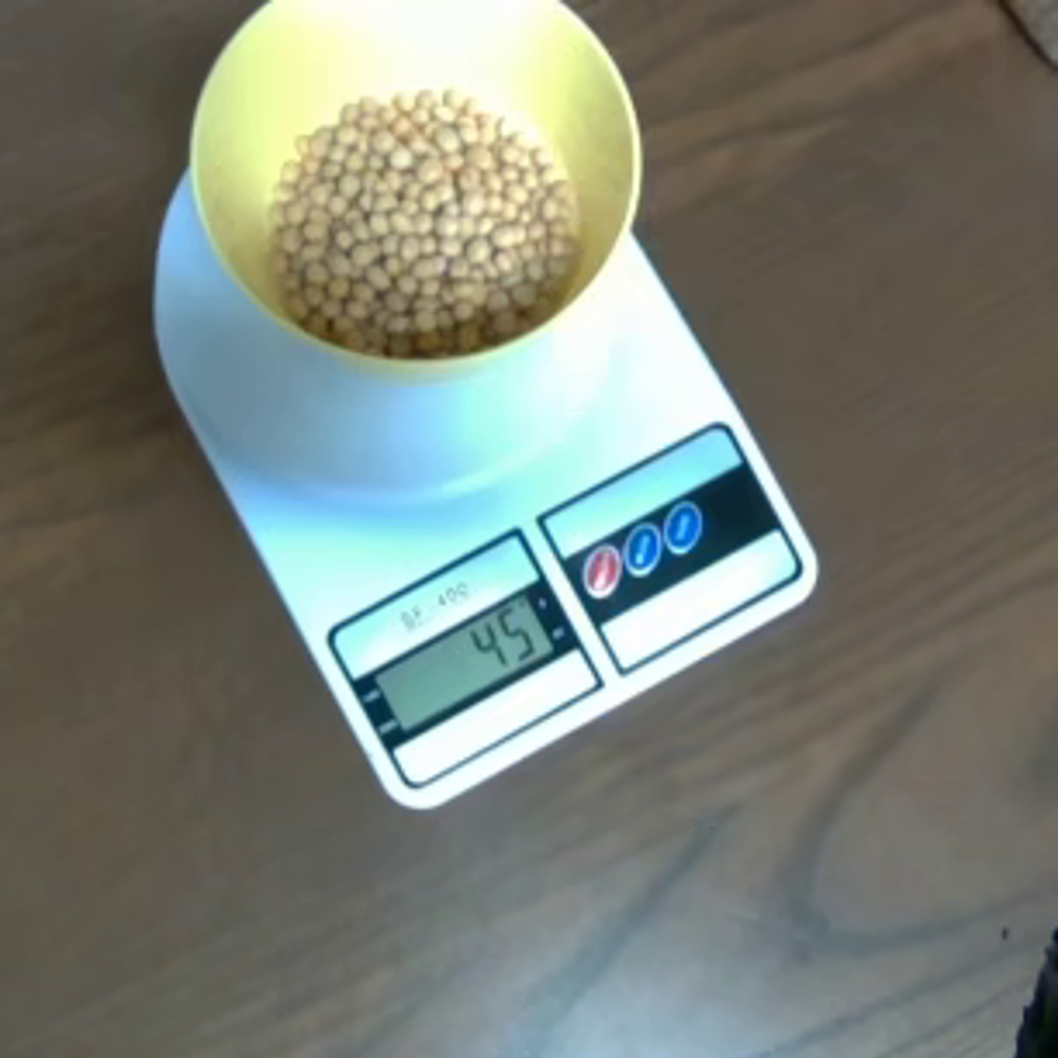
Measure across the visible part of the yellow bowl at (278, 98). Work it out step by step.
Real span ~ 11.8 cm
Edge pixels: (195, 186), (637, 186)
Span in pixels = 637 - 195 = 442 px
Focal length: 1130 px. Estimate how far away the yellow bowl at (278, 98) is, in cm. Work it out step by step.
Distance from the camera = focal length * real span / span in pixels = 1130 * 11.8 / 442 = 30.2 cm
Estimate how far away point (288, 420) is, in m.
0.327
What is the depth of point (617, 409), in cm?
34.9
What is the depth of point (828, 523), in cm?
36.9
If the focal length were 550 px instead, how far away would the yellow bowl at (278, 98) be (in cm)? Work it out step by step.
Distance from the camera = focal length * real span / span in pixels = 550 * 11.8 / 442 = 14.7 cm
